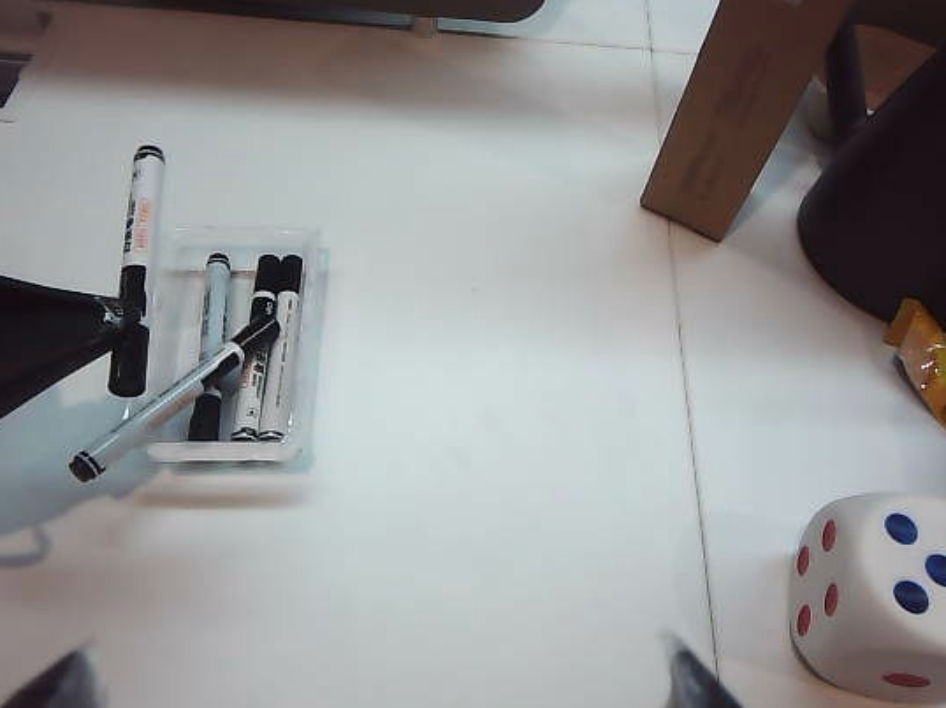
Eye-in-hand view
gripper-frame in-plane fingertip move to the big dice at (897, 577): 0.208 metres right and 0.196 metres down
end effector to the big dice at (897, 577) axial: 0.204 metres
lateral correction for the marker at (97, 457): Left
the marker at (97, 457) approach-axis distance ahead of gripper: 0.263 metres
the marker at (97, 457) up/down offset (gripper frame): 0.180 metres down
